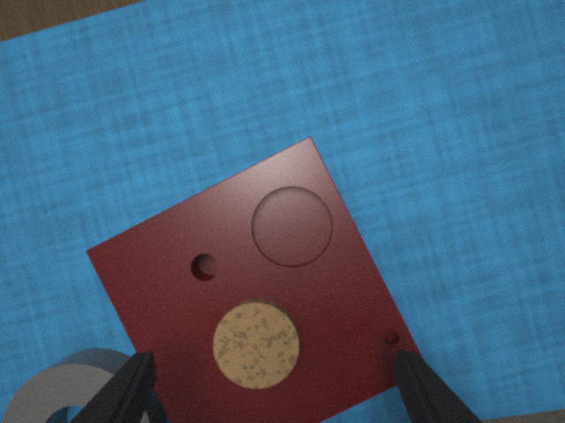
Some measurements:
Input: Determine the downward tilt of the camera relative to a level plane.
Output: 88 degrees
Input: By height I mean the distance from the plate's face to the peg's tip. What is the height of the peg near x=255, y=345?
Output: 0.007 m
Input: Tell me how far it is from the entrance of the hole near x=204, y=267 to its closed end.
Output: 0.014 m
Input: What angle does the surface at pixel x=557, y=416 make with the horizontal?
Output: 90 degrees
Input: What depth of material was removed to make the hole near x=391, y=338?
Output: 0.006 m
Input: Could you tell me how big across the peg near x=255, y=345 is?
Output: 0.036 m
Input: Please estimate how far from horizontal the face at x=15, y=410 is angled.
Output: 0 degrees
